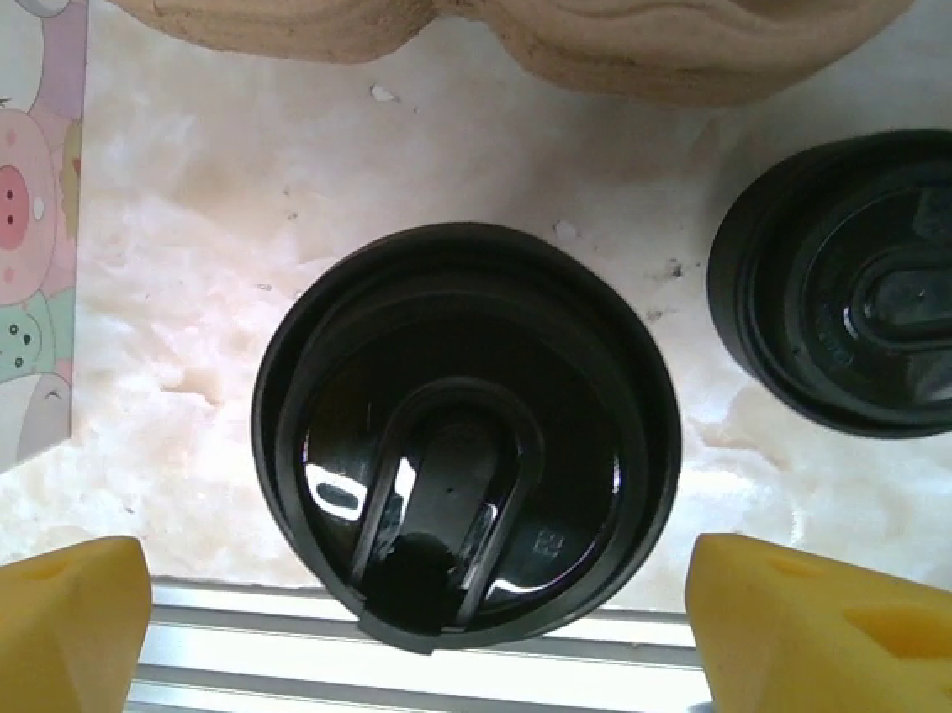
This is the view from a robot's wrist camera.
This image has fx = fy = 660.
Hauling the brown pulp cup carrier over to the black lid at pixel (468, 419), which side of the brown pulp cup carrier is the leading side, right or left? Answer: Left
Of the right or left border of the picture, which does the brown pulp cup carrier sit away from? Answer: Left
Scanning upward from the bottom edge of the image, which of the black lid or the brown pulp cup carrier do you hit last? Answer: The brown pulp cup carrier
